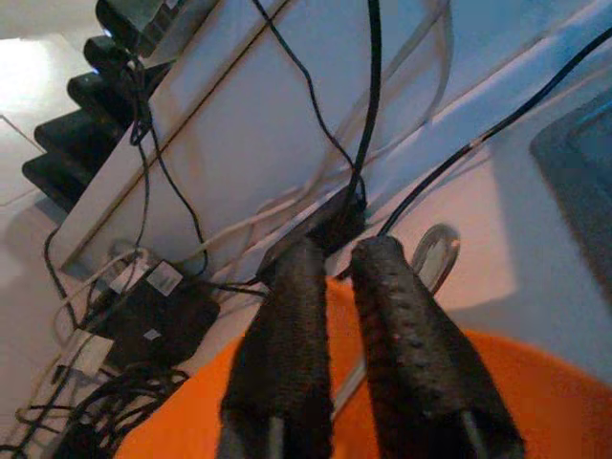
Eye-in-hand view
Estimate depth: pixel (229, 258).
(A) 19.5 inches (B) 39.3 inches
(A) 19.5 inches
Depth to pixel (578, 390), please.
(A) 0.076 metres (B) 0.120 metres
(B) 0.120 metres
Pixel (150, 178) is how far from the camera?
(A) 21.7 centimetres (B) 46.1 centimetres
(B) 46.1 centimetres
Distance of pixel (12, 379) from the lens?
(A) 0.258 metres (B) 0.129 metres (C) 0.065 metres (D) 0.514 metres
(D) 0.514 metres
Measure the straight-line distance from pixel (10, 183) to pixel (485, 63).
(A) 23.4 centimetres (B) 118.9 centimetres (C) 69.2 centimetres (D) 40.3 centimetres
(C) 69.2 centimetres
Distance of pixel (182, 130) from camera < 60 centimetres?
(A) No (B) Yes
(B) Yes
